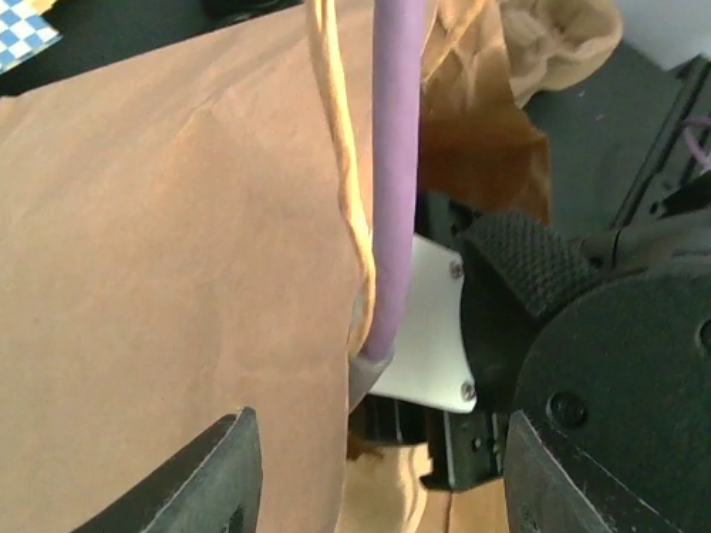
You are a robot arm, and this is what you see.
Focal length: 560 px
Can you tell if the point at column 549, row 275 is more than 0.05 meters away from the camera? Answer yes or no. yes
How far does the point at column 538, row 78 sit from the point at column 589, row 449? Measure in m. 0.432
Tell me whether the point at column 538, row 78 is closer to the camera than the point at column 589, row 449. Answer yes or no. no
Report the point-to-point distance between the point at column 549, row 275 and the point at column 706, row 469. Measure in m. 0.036
How far is the point at column 697, row 49 from where the picture was taken? Measure in m. 0.621
Determine whether the point at column 706, row 469 is positioned at a distance of less than 0.2 meters from the camera. Answer yes or no. yes
In this picture, how far from the camera is the point at column 559, row 213? Measure in m. 0.510
Using depth, how far is the point at column 697, row 49 from the point at column 555, row 324? Measure in m. 0.701
